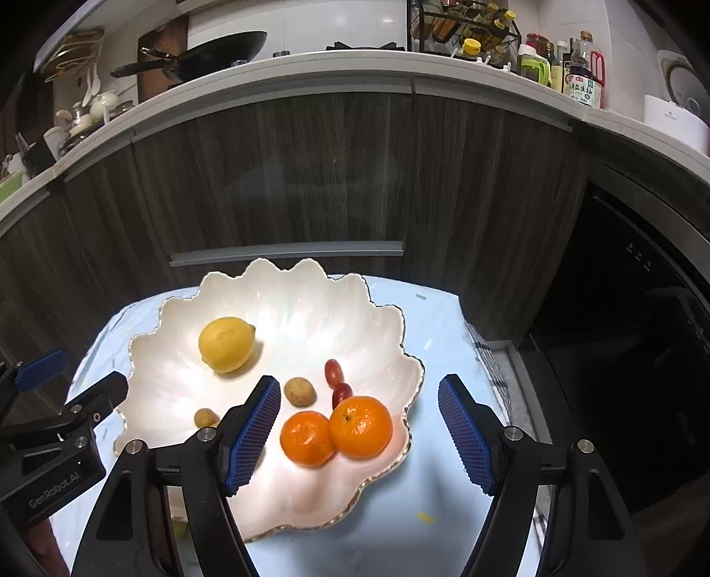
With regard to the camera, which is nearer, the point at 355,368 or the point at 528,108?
the point at 355,368

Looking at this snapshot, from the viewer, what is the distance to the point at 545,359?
60.9 centimetres

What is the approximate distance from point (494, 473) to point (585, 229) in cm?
61.8

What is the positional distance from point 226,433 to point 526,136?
611 millimetres

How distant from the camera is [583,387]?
0.448 meters

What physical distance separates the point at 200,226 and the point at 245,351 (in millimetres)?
427

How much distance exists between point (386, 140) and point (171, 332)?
1.464ft

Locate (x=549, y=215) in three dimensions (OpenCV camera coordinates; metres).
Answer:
(0.440, -0.210, 0.500)

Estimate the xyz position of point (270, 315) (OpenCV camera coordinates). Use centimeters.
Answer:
(-10.2, 1.1, 30.5)

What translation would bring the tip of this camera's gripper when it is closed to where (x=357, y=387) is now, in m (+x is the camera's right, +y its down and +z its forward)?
(-0.003, 0.039, 0.118)

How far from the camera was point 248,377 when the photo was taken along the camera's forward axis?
261 millimetres

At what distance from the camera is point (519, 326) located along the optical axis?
73.2cm

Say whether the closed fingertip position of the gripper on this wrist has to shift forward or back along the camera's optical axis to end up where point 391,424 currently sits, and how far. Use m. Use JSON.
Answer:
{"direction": "forward", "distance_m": 0.051}

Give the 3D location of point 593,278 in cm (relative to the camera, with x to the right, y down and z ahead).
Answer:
(49.4, -5.7, 42.0)

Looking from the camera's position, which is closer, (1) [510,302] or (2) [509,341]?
(1) [510,302]

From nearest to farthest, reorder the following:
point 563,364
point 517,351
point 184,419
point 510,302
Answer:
point 184,419 → point 563,364 → point 510,302 → point 517,351

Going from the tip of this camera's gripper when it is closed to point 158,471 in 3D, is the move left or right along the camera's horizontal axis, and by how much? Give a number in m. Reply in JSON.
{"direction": "left", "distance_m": 0.064}

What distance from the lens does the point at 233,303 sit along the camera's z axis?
299 mm

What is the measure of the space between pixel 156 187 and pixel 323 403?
58.1 cm

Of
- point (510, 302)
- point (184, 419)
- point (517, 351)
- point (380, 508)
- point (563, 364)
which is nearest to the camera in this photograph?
point (380, 508)

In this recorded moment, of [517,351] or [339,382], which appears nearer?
[339,382]

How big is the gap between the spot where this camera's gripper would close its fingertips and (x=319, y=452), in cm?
9.5

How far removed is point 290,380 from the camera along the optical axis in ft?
0.772

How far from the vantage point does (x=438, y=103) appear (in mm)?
367

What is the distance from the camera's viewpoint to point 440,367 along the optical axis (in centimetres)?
26.7

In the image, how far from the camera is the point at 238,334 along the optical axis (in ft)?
0.811

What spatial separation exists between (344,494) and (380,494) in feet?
0.176
